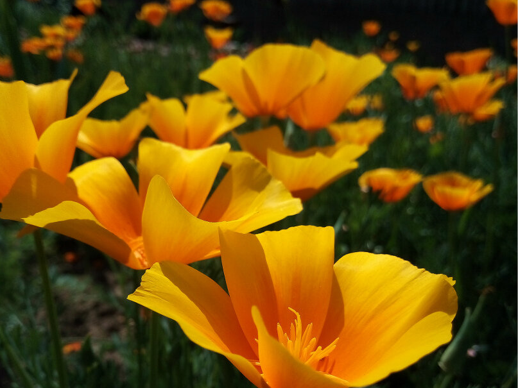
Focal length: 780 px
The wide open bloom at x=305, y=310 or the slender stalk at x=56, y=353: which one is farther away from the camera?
I'd go with the slender stalk.
